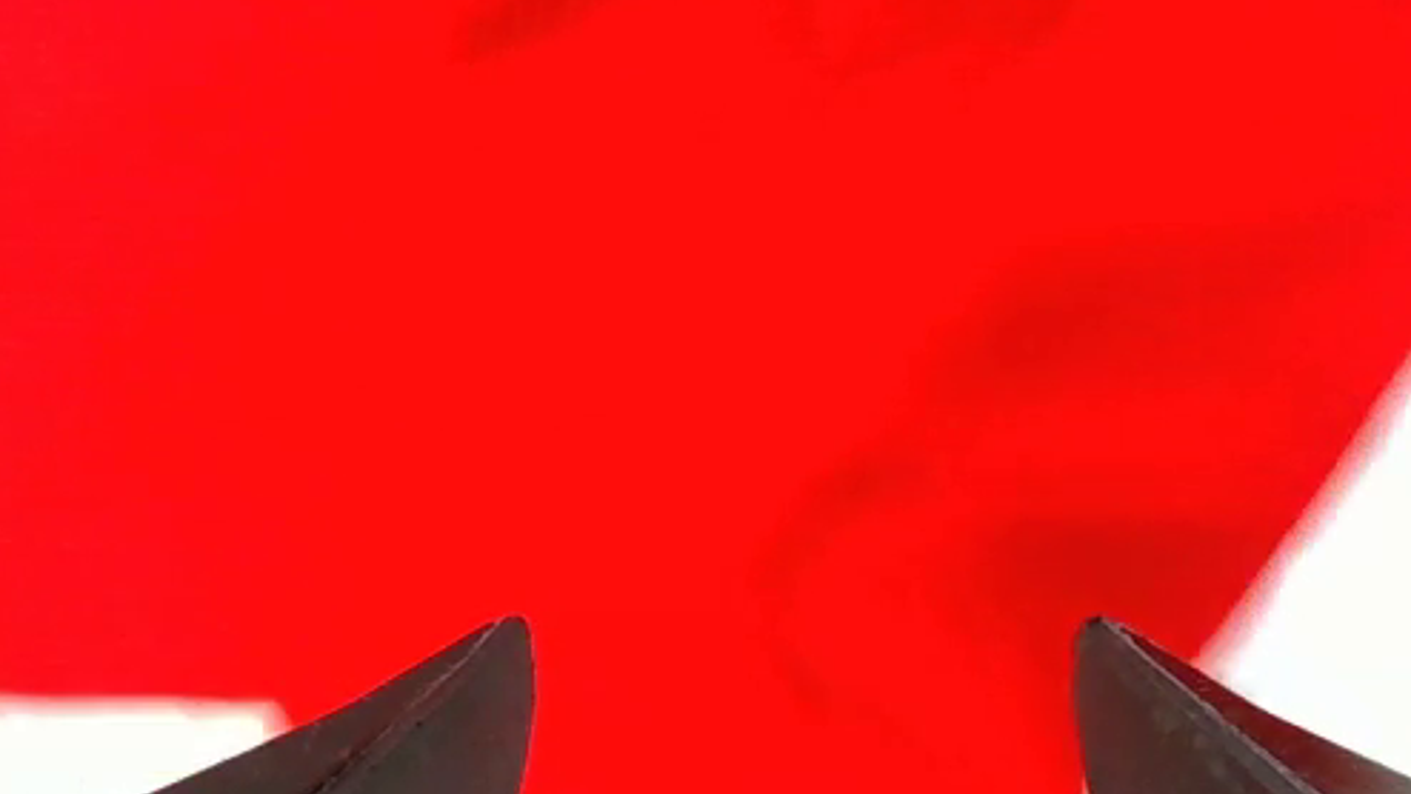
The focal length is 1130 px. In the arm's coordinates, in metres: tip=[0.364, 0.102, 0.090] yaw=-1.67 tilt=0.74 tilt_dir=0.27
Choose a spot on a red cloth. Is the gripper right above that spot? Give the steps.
Red cloth: at (804, 255)
Spot straight below the gripper: (924, 534)
Error right in the picture ≈ -0.024 m
Error up in the picture ≈ 0.053 m
Picture right, in the arm's axes = (cos(yaw), sin(yaw)) = (cos(-1.67), sin(-1.67)) = (-0.099, -0.995)
Picture up, in the arm's axes = (-sin(yaw), cos(yaw)) = (0.995, -0.099)
Move = error right × picture right + error up × picture up = -0.024 × (-0.099, -0.995) + 0.053 × (0.995, -0.099) = (0.055, 0.019) m
New position = tip + move = (0.364, 0.102) + (0.055, 0.019) = (0.419, 0.121) m
Distance to move = √(0.055² + 0.019²) = 0.058 m
Lined up (within 0.02 m)? 0.058 ≥ 0.02, so no
